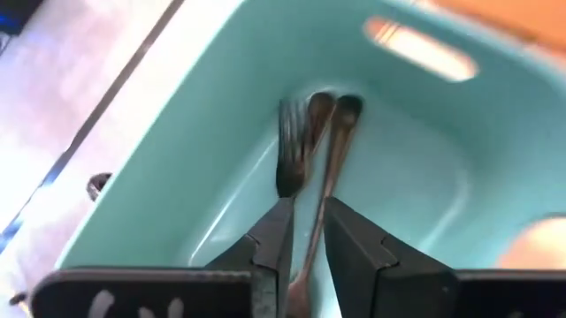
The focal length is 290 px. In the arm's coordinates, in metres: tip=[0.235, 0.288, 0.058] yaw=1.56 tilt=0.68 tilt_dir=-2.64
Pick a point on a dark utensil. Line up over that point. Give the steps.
Dark utensil: at (327, 177)
Going straight down, the gripper lands at: (344, 217)
Error right in the picture ≈ -0.007 m
Error up in the picture ≈ 0.025 m
Picture right, in the arm's axes = (cos(yaw), sin(yaw)) = (cos(1.56), sin(1.56)) = (0.011, 1.000)
Picture up, in the arm's axes = (-sin(yaw), cos(yaw)) = (-1.000, 0.011)
Move = error right * picture right + error up * picture up = -0.007 * (0.011, 1.000) + 0.025 * (-1.000, 0.011) = (-0.025, -0.007) m
Target = tip + move = (0.235, 0.288) + (-0.025, -0.007) = (0.210, 0.281) m
Distance to move = sqrt((-0.025)^2 + (-0.007)^2) = 0.026 m
Lined up before the move (within 0.02 m)? 0.026 >= 0.02, so no
